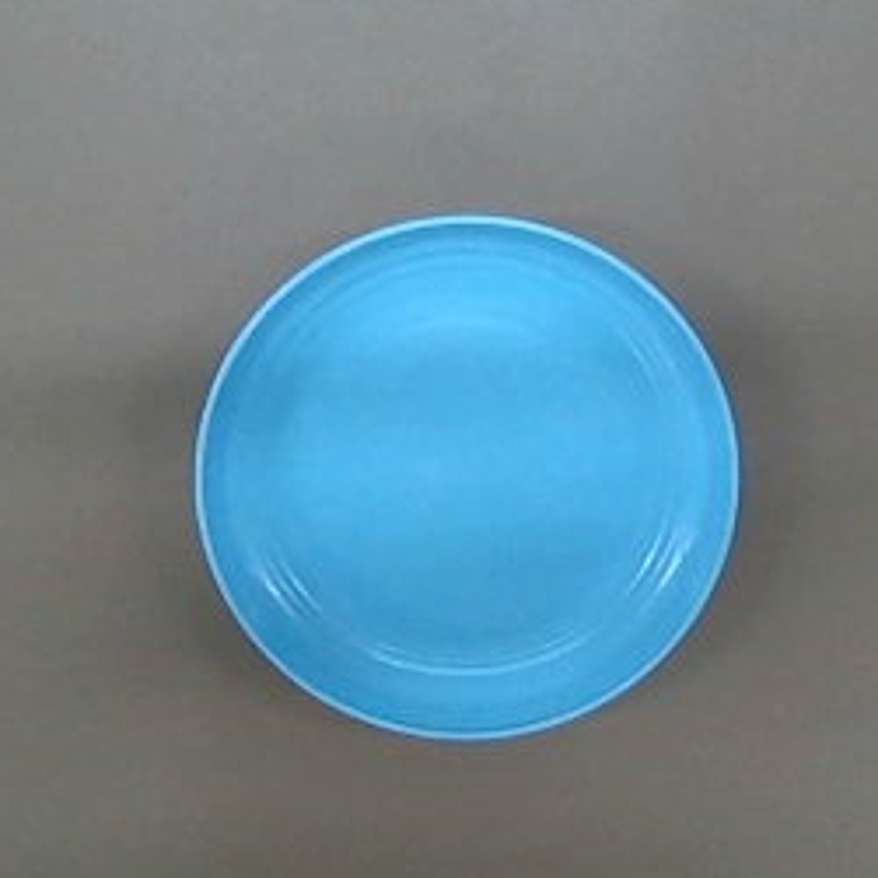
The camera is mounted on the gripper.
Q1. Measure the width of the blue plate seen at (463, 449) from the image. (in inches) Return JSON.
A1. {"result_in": 7.7}

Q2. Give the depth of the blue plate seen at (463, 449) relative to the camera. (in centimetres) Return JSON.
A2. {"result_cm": 51.1}

